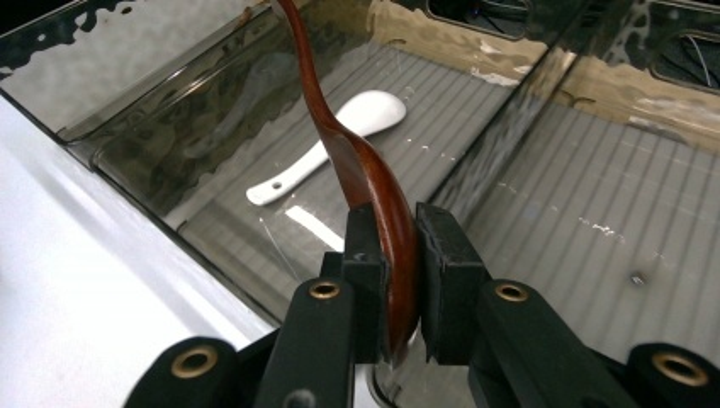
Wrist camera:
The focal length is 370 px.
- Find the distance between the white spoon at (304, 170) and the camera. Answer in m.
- Approximately 0.251 m.
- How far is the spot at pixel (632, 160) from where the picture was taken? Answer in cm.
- That's 23.3 cm.
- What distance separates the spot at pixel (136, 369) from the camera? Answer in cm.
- It's about 19.5 cm away.
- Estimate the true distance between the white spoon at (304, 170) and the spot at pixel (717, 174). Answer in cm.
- 25.5 cm
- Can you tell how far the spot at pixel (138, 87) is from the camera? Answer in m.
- Roughly 0.339 m from the viewpoint.
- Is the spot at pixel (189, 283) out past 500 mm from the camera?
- no
